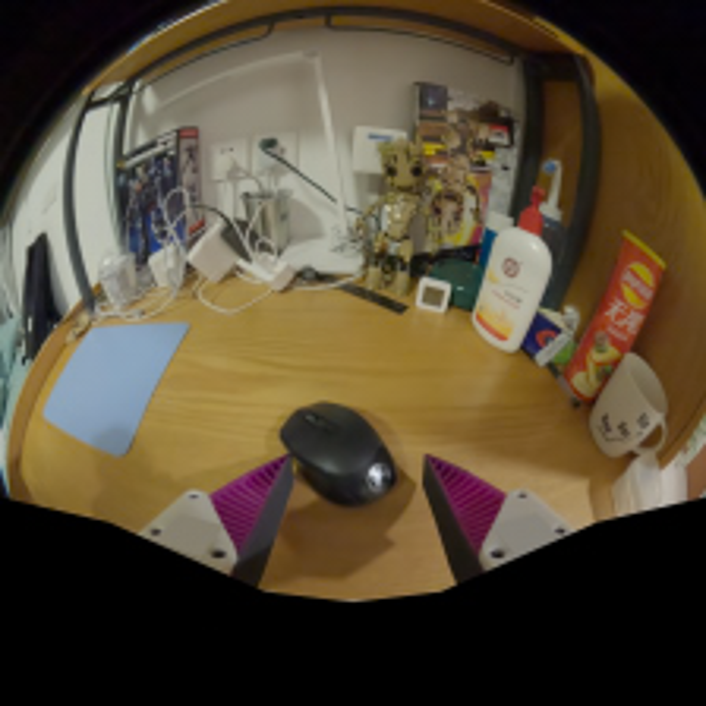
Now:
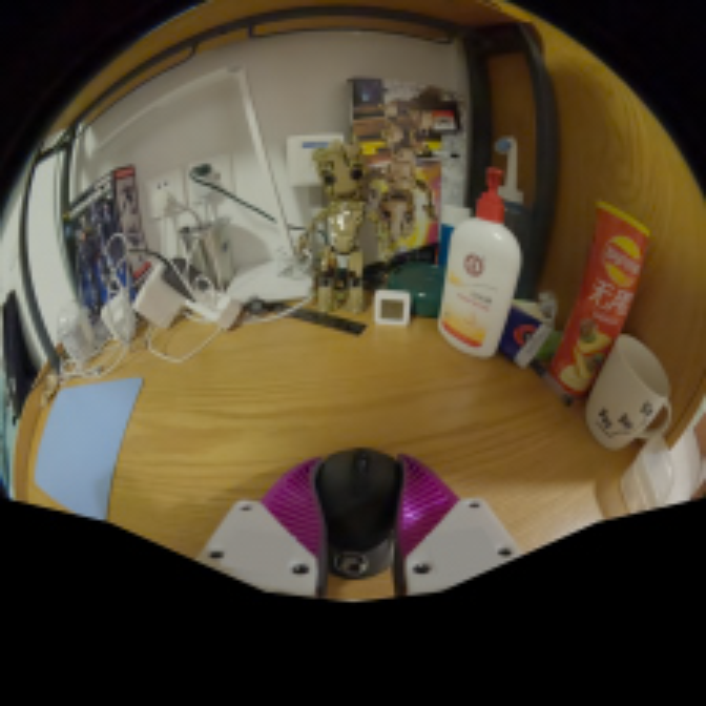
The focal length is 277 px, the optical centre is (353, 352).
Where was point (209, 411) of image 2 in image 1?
[256, 358]
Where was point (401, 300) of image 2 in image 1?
[442, 290]
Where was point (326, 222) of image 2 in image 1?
[381, 209]
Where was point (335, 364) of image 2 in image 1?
[377, 334]
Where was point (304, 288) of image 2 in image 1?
[354, 265]
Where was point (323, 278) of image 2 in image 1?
[373, 259]
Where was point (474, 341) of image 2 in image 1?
[501, 335]
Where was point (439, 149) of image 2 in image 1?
[492, 160]
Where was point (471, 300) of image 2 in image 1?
[503, 298]
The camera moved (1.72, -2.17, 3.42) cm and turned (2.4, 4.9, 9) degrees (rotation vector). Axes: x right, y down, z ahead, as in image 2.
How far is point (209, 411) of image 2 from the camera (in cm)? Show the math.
Match in image 1: (256, 358)
Lens distortion: too large to triangulate
Depth ≈ 24.6 cm
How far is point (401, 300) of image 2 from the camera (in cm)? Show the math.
Match in image 1: (442, 290)
Lens distortion: small
With the camera's turn undone = (442, 290) rotated by (-2.4, -4.9, -9) degrees = (406, 292)
Parallax in y = 292 - 300 = -8 px, too small to triangulate
Depth ≈ 32.9 cm
